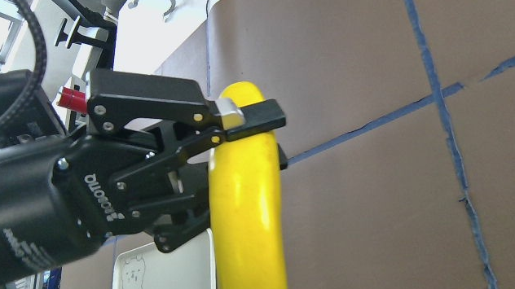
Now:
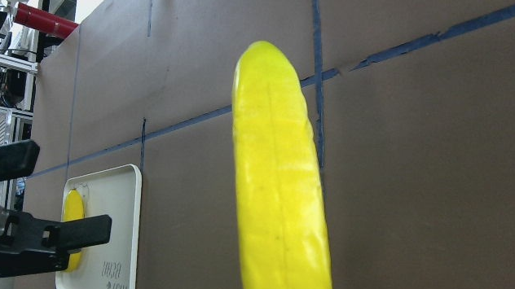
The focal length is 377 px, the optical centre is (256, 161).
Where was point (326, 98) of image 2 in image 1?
[454, 114]
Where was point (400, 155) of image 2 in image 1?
out of view
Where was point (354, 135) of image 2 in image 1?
[505, 146]
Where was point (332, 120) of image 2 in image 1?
[469, 135]
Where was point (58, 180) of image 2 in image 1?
[104, 260]
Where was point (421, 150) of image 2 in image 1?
out of view
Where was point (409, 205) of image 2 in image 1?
out of view
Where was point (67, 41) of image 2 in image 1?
hidden
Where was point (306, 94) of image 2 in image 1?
[426, 115]
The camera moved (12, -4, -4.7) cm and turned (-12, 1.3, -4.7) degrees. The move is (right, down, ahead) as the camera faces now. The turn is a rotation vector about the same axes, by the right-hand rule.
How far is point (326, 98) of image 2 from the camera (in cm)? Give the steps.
Same point in image 1: (454, 114)
Lens distortion: small
Corrected for the turn = (454, 114) rotated by (12, -1.3, 4.7) degrees = (458, 49)
Disparity in x = 458 - 326 = 132 px
Pixels from centre = 458 - 256 = 202 px
Depth = (focal length * move right - pixels from centre * move ahead) / disparity = (377 * 12 - 202 * (-4.7)) / 132 = (4524 - (-949.4)) / 132 = 5473.4 / 132 = 41.5 cm
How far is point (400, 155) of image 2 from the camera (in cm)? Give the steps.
Same point in image 1: out of view, so can't triangulate
Estimated depth ≈ 34.3 cm
